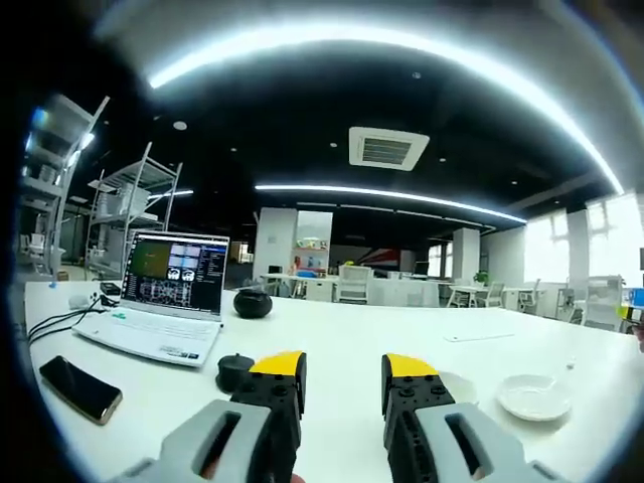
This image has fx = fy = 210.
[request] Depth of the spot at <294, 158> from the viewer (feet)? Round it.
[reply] around 10 ft
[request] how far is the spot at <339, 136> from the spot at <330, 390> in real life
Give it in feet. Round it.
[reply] around 9 ft
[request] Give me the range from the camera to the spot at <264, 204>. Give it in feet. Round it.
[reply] around 18 ft
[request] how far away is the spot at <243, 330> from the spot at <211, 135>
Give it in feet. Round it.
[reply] around 10 ft
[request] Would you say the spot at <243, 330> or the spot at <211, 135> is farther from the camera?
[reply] the spot at <211, 135>
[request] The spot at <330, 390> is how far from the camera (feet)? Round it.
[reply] around 1 ft
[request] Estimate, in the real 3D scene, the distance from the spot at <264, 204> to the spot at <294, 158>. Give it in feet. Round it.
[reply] around 9 ft
